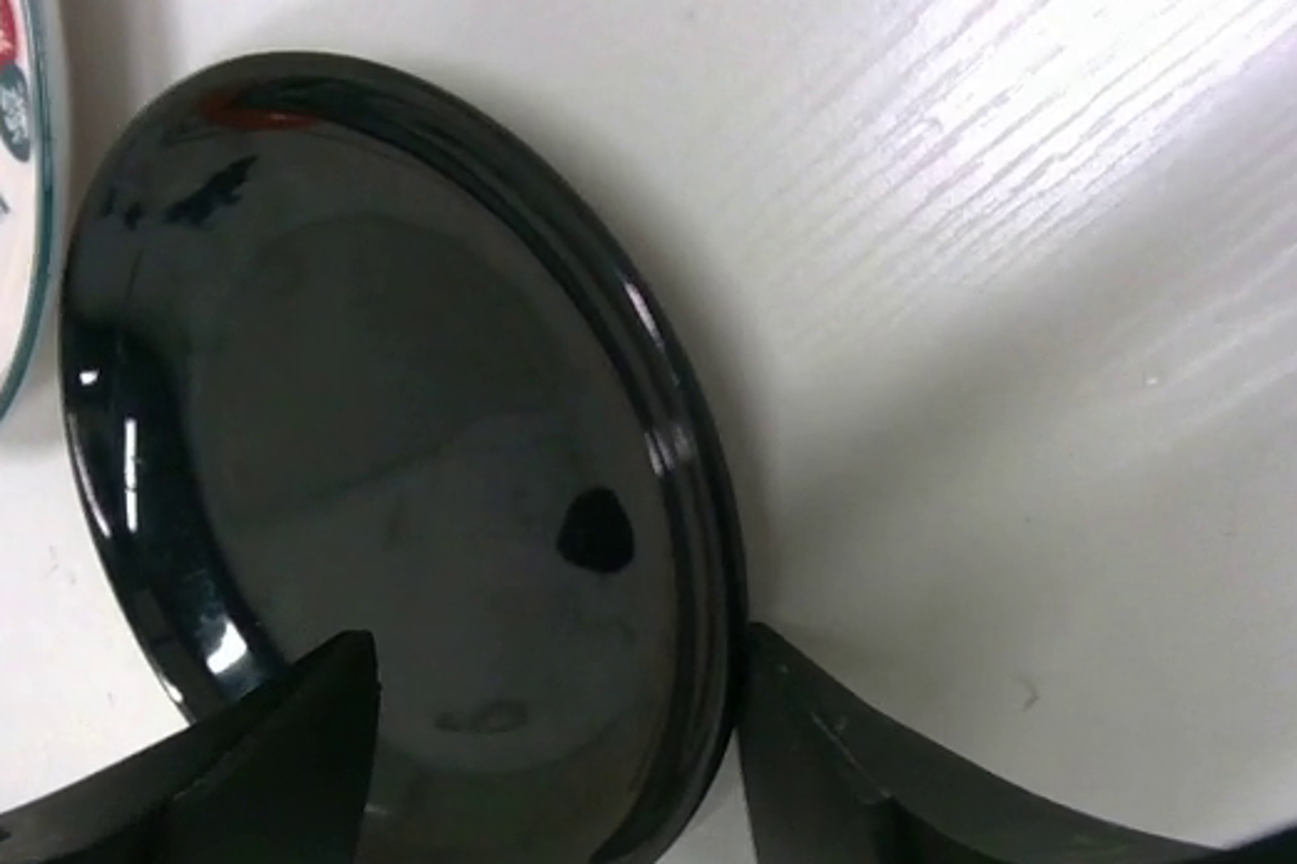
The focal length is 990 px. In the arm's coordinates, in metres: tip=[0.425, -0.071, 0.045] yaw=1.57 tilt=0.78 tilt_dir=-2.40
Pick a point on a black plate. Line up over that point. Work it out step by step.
Black plate: at (382, 394)
Where the gripper would land: (579, 631)
Offset right in the image ≈ -0.036 m
Offset up in the image ≈ 0.035 m
Image right, in the arm's axes = (cos(yaw), sin(yaw)) = (cos(1.57), sin(1.57)) = (0.001, 1.000)
Image up, in the arm's axes = (-sin(yaw), cos(yaw)) = (-1.000, 0.001)
Move = offset right × image right + offset up × image up = -0.036 × (0.001, 1.000) + 0.035 × (-1.000, 0.001) = (-0.035, -0.036) m
Target = tip + move = (0.425, -0.071) + (-0.035, -0.036) = (0.390, -0.107) m
Distance to move = √((-0.035)² + (-0.036)²) = 0.050 m
Lined up before moving (within 0.02 m)? 0.050 ≥ 0.02, so no
